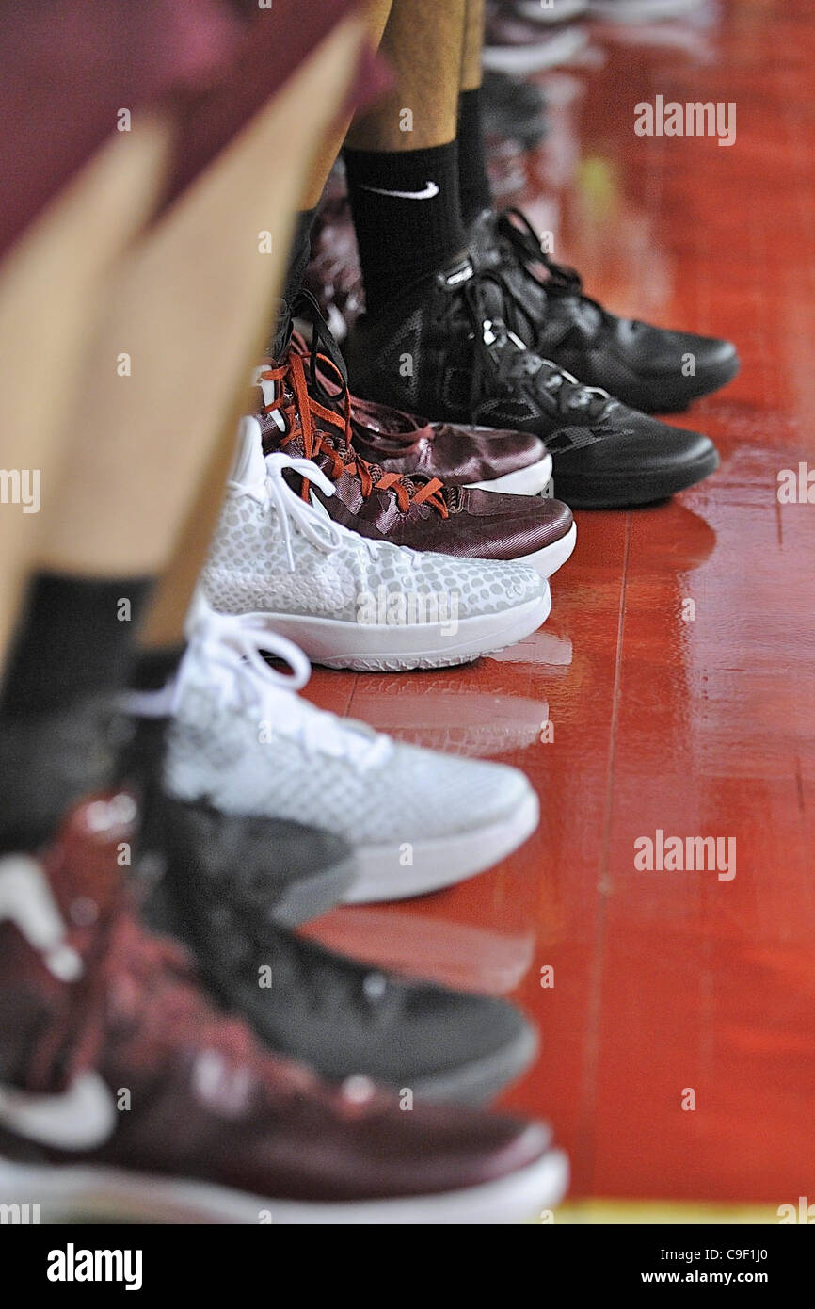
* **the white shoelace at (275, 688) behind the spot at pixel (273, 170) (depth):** 0.29 m
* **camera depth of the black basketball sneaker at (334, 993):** 1.29 m
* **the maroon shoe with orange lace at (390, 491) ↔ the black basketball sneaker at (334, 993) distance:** 0.59 m
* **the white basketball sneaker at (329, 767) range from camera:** 1.43 m
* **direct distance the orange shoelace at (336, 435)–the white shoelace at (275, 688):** 0.40 m
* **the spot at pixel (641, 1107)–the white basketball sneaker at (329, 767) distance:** 0.28 m
